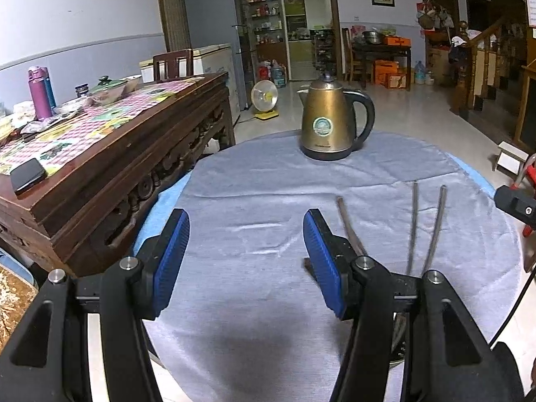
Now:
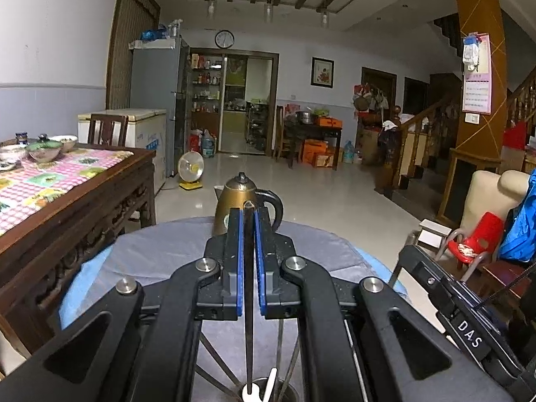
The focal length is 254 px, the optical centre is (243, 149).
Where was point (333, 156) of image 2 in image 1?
[405, 76]
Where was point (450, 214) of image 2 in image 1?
[525, 139]
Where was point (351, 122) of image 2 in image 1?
[418, 41]
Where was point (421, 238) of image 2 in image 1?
[500, 162]
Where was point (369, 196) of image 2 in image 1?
[445, 117]
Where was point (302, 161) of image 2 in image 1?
[374, 83]
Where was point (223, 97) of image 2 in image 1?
[285, 27]
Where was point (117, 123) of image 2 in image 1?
[182, 59]
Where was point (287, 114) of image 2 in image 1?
[354, 36]
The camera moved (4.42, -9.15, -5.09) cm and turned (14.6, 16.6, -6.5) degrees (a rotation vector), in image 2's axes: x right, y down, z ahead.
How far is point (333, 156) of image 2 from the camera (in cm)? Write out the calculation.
Same point in image 1: (405, 76)
Lens distortion: too large to triangulate
Estimated depth ≈ 438.4 cm
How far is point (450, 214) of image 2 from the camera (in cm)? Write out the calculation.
Same point in image 1: (525, 139)
Lens distortion: too large to triangulate
Estimated depth ≈ 174.0 cm
